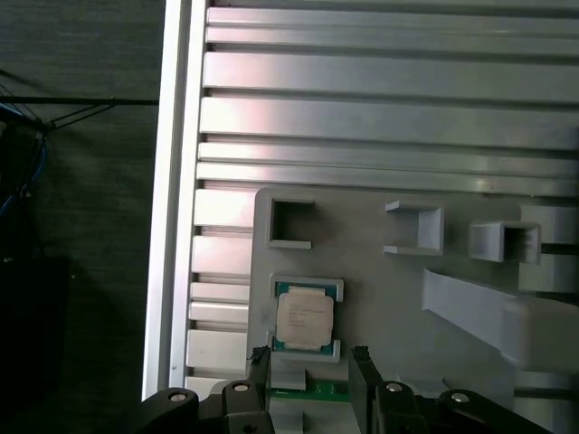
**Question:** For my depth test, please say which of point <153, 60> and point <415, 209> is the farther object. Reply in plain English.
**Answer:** Of point <153, 60> and point <415, 209>, the one with the larger depth is point <153, 60>.

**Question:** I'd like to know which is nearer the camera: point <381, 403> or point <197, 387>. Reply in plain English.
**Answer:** Weighing point <381, 403> against point <197, 387> for camera distance, the nearer is point <381, 403>.

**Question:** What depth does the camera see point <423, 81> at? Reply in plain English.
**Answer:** The depth of point <423, 81> is 30.2 cm.

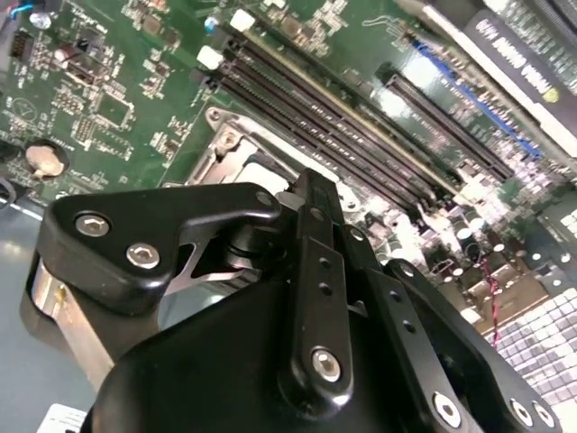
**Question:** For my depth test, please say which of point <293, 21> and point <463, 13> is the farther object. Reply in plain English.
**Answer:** Of point <293, 21> and point <463, 13>, the one with the larger depth is point <293, 21>.

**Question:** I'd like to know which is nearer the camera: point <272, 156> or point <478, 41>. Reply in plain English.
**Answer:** Weighing point <272, 156> against point <478, 41> for camera distance, the nearer is point <478, 41>.

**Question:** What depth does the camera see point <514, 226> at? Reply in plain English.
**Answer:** The depth of point <514, 226> is 22.1 cm.

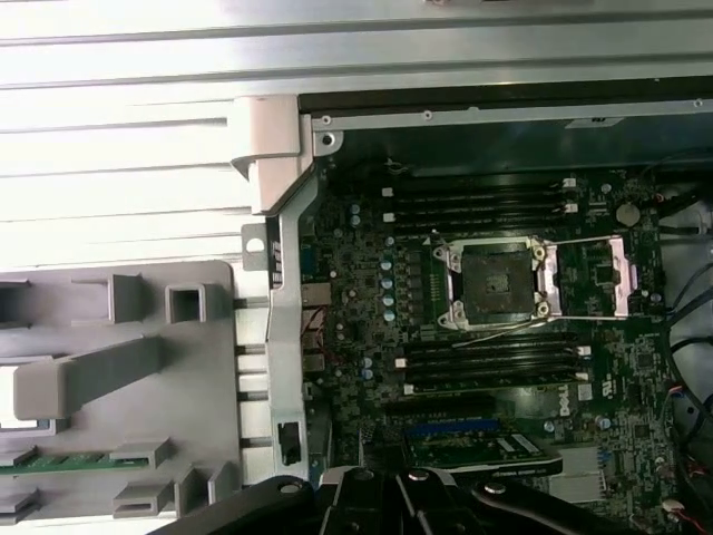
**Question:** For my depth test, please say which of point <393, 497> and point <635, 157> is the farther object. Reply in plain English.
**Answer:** Of point <393, 497> and point <635, 157>, the one with the larger depth is point <635, 157>.

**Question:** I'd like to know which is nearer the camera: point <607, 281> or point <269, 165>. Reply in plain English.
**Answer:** Weighing point <607, 281> against point <269, 165> for camera distance, the nearer is point <269, 165>.

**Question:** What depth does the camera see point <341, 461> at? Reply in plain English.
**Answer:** The depth of point <341, 461> is 35.7 cm.

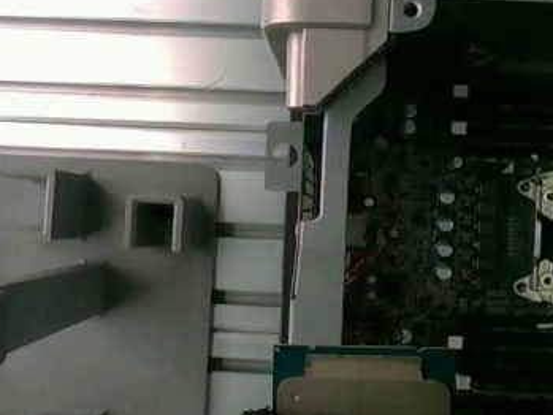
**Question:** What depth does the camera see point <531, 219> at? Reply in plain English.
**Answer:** The depth of point <531, 219> is 34.0 cm.

